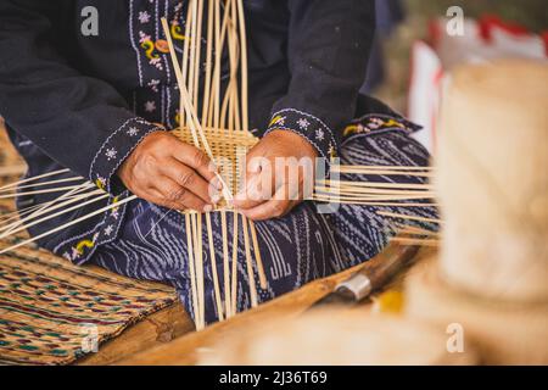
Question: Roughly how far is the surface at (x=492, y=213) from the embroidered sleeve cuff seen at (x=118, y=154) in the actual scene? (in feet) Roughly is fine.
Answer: Best guess: 2 ft.

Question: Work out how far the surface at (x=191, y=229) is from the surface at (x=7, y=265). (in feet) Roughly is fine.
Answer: Estimated: 1 ft.

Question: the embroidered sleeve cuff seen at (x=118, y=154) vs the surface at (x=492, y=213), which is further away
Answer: The embroidered sleeve cuff seen at (x=118, y=154), by depth.

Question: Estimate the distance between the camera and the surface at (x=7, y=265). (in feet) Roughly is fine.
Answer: Close to 6 ft.

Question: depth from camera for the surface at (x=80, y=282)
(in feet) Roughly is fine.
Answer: Somewhere near 6 ft.

